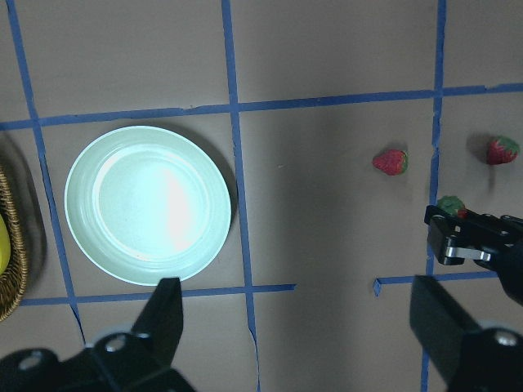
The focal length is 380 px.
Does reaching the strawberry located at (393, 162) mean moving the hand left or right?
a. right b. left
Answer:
a
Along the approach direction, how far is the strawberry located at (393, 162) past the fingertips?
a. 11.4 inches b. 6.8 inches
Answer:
a
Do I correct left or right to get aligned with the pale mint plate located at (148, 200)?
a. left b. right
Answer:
a
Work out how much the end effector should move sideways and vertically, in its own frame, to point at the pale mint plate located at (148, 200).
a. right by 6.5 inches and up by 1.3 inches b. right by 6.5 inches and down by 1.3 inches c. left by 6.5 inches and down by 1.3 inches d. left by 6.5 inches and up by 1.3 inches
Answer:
c
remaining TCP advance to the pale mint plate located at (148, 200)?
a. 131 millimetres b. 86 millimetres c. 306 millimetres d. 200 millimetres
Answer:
c
